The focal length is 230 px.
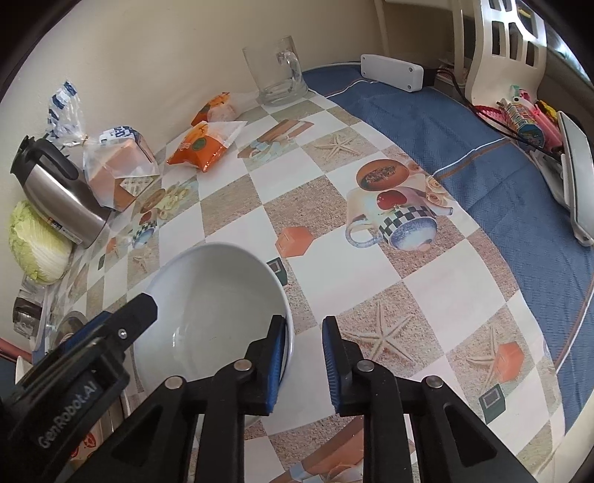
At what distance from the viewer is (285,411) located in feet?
0.426

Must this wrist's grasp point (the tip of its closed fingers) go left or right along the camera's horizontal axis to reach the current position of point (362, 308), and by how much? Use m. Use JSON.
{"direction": "right", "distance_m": 0.040}

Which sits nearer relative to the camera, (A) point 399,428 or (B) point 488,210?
(A) point 399,428

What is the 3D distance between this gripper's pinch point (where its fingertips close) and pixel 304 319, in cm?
2.6

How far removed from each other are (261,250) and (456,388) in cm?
18.3

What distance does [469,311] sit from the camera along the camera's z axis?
0.125 m

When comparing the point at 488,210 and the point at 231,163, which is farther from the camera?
the point at 231,163

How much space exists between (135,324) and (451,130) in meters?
0.350

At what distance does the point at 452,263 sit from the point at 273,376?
0.473 feet

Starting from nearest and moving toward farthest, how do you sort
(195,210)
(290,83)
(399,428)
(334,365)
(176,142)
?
(399,428) < (334,365) < (195,210) < (290,83) < (176,142)

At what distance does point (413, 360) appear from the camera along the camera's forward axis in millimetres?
124

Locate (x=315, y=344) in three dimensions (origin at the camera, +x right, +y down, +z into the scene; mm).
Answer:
(9, 55, 146)

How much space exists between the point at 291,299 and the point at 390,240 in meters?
0.086

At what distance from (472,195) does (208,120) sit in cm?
37.6

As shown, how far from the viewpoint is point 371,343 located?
13.6 centimetres

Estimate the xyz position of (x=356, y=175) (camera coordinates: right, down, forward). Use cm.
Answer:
(5.2, -8.1, 19.8)

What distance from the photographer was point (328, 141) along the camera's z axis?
0.753 ft

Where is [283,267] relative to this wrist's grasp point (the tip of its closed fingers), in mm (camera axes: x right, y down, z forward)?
(-15, -32, 47)

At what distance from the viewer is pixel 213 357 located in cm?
14.9

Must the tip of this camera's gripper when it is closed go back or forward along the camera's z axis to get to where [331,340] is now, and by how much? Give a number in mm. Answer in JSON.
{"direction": "back", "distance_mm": 37}

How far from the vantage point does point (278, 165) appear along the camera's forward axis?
0.758 ft

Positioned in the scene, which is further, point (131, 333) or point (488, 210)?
point (488, 210)

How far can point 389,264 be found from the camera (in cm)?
15.5

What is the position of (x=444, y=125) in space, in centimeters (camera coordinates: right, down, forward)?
(17.8, -17.0, 20.5)

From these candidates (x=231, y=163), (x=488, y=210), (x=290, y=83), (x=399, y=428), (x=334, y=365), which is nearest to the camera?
(x=399, y=428)

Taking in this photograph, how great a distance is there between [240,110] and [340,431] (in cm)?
43.5

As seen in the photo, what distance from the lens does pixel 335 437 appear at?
0.377ft
